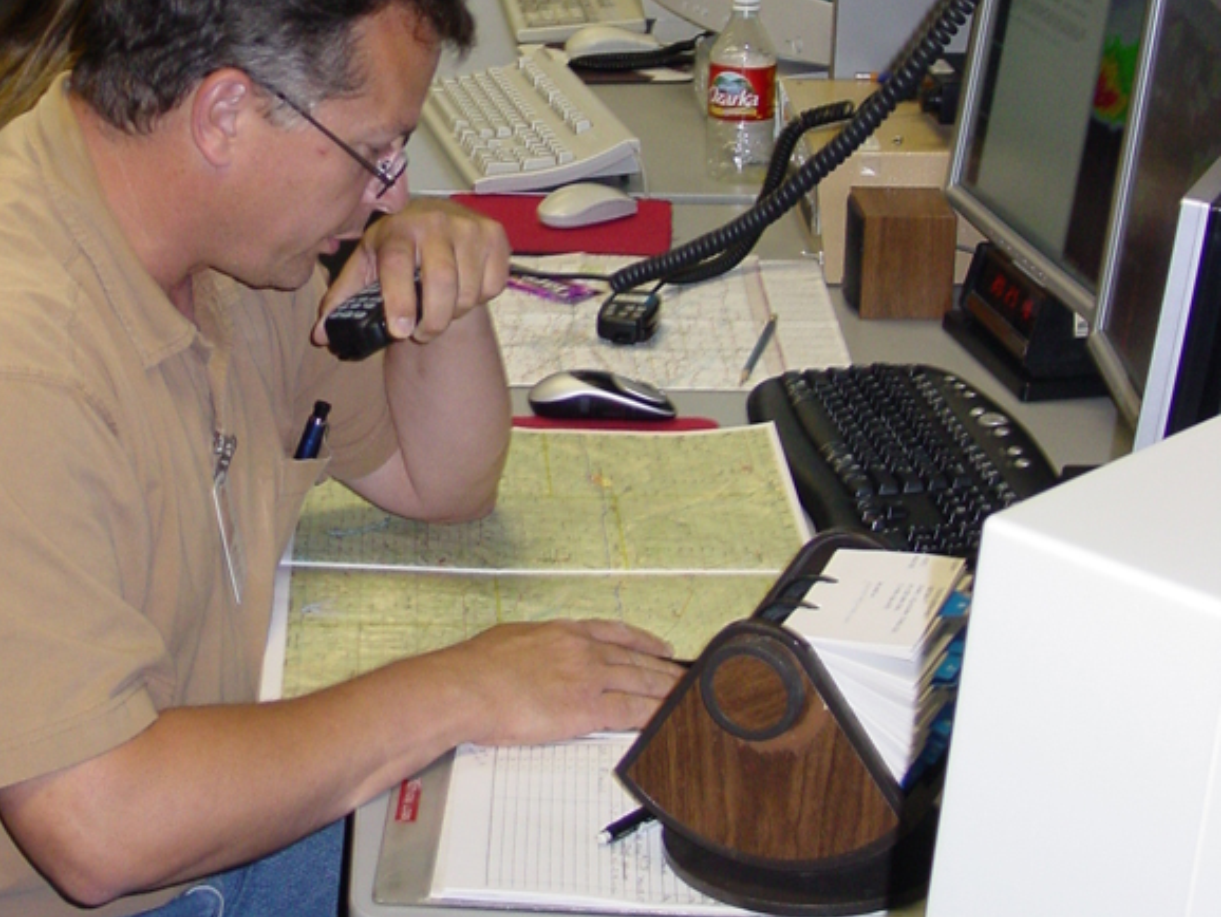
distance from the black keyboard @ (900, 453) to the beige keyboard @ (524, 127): 86cm
